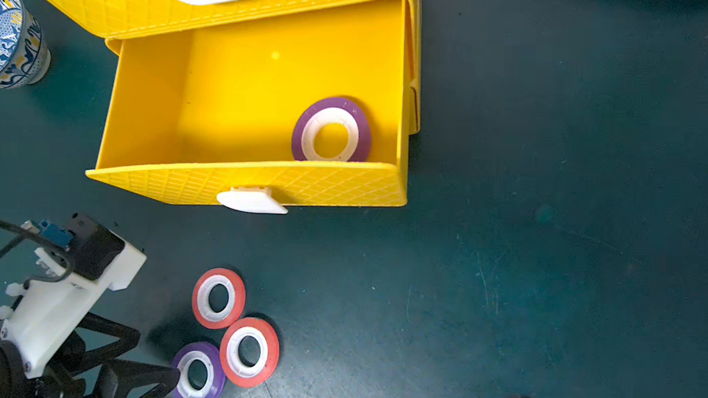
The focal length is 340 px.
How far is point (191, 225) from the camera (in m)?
0.35
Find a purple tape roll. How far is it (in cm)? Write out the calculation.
Position in the image: (337, 110)
Opposite edges: (295, 128), (370, 129)
Apparent size = sqrt((370 - 295)^2 + (129 - 128)^2) = 75 px
Physical size ≈ 6.3 cm
Depth = focal length * physical size / apparent size = 340 * 6.3 / 75 = 28.6 cm
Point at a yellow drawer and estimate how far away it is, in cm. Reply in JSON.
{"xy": [215, 90], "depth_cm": 32.1}
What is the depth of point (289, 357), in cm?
29.8
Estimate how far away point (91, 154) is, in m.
0.40
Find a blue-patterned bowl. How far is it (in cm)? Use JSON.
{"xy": [13, 56], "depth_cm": 39.7}
